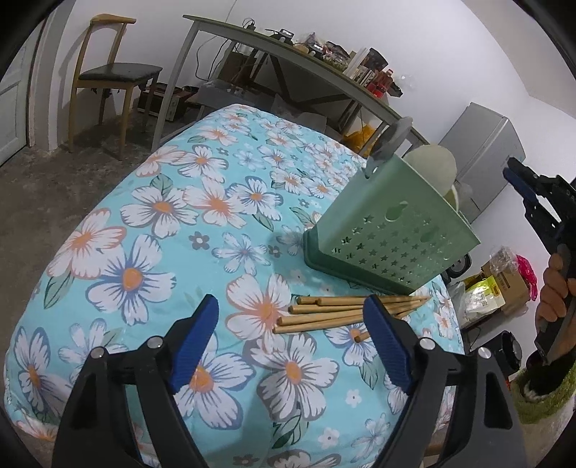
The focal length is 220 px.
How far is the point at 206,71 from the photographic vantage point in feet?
4.655

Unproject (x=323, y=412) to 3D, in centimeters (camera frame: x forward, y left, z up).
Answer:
(12.7, -2.6, -12.5)

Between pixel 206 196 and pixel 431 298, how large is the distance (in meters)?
0.389

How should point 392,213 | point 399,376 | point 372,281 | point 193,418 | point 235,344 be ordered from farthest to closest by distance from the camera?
point 372,281 → point 392,213 → point 235,344 → point 193,418 → point 399,376

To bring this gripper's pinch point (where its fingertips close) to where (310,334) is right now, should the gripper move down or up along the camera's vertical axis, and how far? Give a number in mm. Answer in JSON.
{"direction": "down", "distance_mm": 41}

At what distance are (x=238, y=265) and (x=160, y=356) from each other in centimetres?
12.3

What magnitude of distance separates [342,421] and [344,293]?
13.2 centimetres

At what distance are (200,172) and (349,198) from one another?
16.3 centimetres

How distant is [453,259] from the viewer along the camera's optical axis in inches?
9.21

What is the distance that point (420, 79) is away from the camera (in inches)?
55.70

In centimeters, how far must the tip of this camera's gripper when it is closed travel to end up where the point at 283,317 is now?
4.5

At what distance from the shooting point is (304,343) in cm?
16.3

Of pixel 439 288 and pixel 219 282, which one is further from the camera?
pixel 439 288

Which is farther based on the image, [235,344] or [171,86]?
[171,86]

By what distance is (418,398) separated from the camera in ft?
0.142

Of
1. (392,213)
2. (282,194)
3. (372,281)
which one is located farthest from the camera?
(282,194)

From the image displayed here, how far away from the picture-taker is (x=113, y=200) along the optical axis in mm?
154

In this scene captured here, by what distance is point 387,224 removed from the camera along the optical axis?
196 millimetres

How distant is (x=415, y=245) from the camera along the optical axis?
21.6 cm

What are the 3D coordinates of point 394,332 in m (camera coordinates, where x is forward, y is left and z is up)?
(0.078, -0.043, -0.037)

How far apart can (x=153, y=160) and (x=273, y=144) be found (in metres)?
0.241

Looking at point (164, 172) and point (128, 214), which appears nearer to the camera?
point (128, 214)

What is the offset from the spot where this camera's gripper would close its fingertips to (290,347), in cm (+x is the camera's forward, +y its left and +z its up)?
(2.5, -0.2, -4.5)

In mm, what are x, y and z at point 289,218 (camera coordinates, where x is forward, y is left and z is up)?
(264, -2, 29)

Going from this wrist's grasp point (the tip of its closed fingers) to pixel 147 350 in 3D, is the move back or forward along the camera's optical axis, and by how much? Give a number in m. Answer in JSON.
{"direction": "back", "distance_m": 0.070}

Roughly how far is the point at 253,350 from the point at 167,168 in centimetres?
20.3

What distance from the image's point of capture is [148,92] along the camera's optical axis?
1.006m
